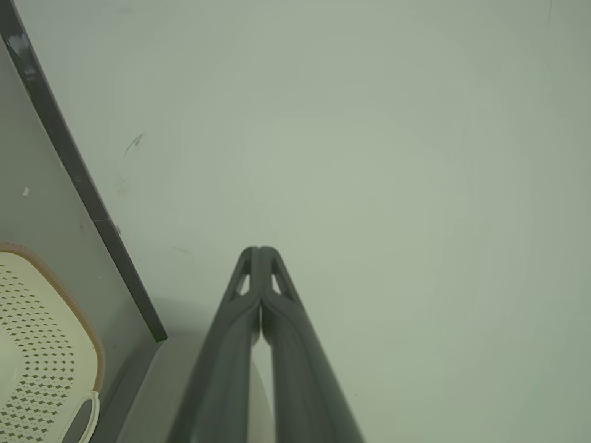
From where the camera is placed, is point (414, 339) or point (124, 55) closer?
point (124, 55)

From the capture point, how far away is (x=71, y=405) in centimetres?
40.2

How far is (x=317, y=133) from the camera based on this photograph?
0.51m

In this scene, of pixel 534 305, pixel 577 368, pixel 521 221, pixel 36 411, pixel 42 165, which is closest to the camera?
pixel 36 411

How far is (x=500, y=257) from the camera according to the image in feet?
2.04

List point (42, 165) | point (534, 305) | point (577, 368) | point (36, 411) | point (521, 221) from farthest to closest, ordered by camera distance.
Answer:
point (577, 368)
point (534, 305)
point (521, 221)
point (42, 165)
point (36, 411)

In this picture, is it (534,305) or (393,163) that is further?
(534,305)

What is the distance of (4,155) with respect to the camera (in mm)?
420

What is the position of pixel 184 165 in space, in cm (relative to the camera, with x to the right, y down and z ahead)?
(-20.8, -10.6, 54.9)

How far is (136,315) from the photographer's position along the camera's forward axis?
74.9 centimetres

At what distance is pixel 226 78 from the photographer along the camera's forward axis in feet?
1.53

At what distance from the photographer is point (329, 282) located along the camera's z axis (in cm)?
69.1

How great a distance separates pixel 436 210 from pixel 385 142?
167mm

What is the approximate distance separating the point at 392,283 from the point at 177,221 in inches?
18.96

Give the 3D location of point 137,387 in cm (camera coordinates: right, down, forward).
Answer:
(-32.4, 34.5, 58.9)

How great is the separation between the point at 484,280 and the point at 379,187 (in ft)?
1.04

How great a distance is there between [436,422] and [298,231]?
83.4 centimetres

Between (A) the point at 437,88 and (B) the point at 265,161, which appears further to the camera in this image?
(B) the point at 265,161

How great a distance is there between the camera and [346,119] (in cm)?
50.1

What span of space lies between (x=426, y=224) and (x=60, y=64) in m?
0.71

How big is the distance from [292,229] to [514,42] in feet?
1.50

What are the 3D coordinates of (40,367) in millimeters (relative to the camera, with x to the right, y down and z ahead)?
(-395, 231, 421)

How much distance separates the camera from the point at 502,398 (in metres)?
0.88
